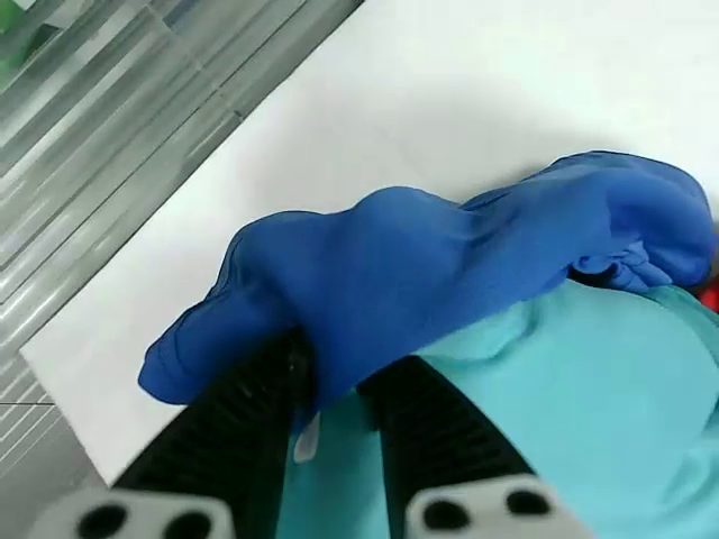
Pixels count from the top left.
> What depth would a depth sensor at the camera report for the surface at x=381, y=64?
0.363 m
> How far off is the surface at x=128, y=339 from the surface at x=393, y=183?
0.219 m
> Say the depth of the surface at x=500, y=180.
0.319 m
